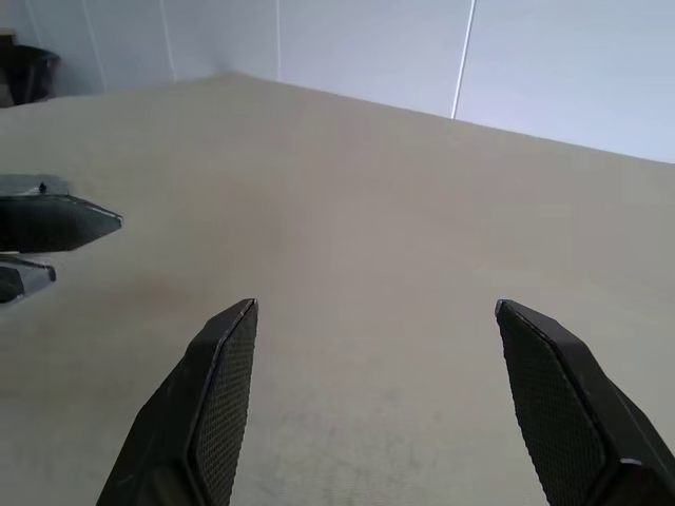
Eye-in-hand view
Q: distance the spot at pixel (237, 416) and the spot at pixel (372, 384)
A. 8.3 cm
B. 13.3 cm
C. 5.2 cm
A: B.
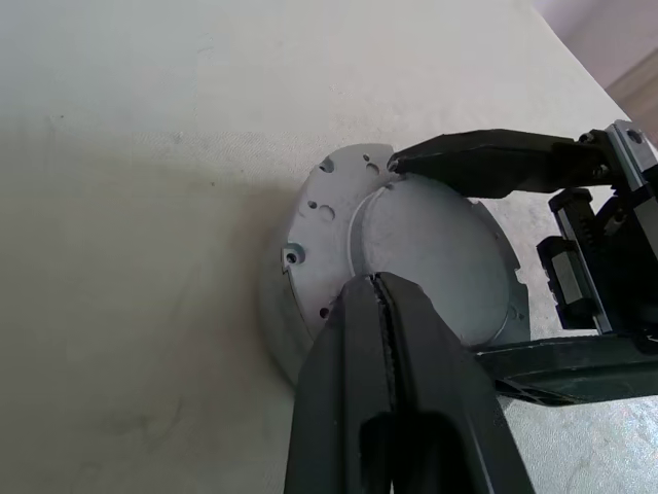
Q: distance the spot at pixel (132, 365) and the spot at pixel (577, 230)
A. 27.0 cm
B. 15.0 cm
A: B.
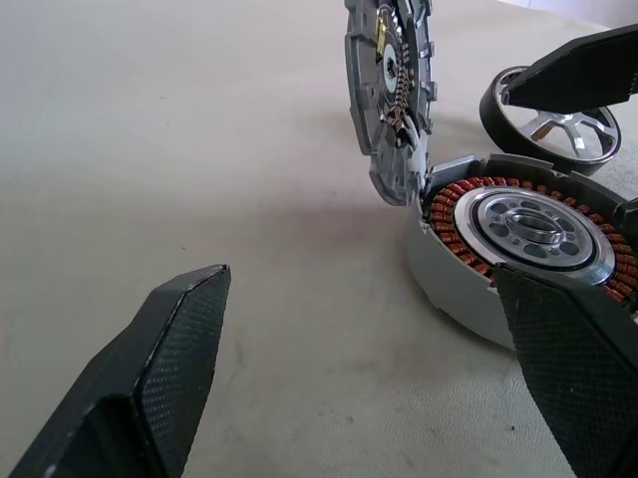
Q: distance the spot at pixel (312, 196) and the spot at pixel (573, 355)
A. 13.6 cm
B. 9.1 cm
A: A.
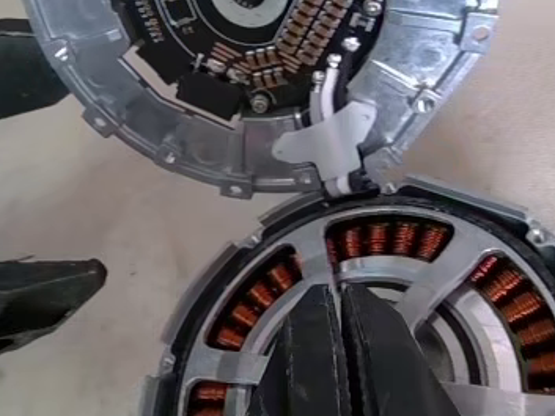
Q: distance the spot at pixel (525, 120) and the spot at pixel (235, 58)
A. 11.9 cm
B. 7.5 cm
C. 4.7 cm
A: B.
